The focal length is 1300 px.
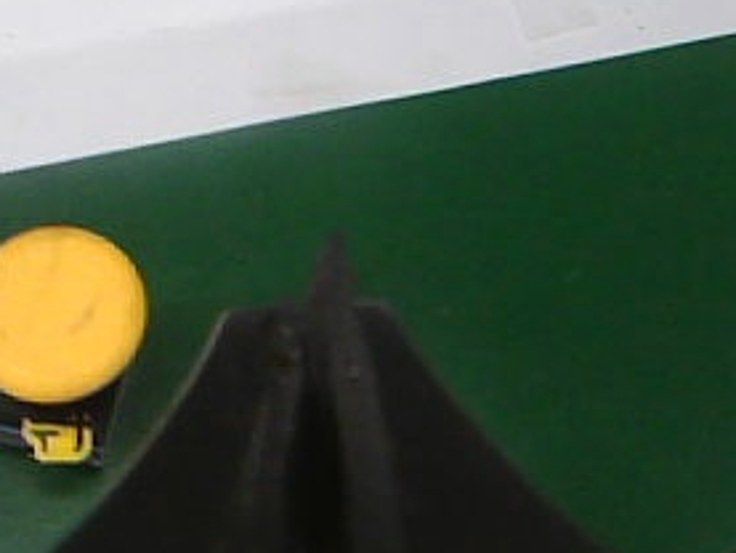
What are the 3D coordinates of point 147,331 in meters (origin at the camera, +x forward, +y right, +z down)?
(0.352, -0.059, 0.015)

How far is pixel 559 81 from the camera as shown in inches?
15.73

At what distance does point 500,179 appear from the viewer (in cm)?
38.6

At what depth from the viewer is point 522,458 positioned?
0.36m

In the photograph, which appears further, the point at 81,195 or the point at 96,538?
the point at 81,195

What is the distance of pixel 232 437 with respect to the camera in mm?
91

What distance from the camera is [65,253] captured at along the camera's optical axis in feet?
0.97

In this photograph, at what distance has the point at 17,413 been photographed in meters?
0.32

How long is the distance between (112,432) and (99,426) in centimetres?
1.7

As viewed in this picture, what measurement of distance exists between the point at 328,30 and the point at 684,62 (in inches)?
5.14

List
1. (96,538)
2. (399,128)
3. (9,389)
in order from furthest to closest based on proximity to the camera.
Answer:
(399,128), (9,389), (96,538)

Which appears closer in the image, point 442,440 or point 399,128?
point 442,440

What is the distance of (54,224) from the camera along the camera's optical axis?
1.172 ft

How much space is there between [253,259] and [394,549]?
0.29 meters

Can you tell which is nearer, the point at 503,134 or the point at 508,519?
the point at 508,519

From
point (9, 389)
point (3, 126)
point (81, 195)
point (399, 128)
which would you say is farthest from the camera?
point (3, 126)

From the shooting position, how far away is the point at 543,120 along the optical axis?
1.294 ft

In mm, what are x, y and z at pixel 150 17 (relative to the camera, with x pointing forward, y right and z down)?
(459, -78, -93)

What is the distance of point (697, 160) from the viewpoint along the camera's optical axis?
15.72 inches

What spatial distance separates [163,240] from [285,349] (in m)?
0.26

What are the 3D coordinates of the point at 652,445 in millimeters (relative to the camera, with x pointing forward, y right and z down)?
(365, 76, 44)

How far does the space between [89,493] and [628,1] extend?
28.3cm
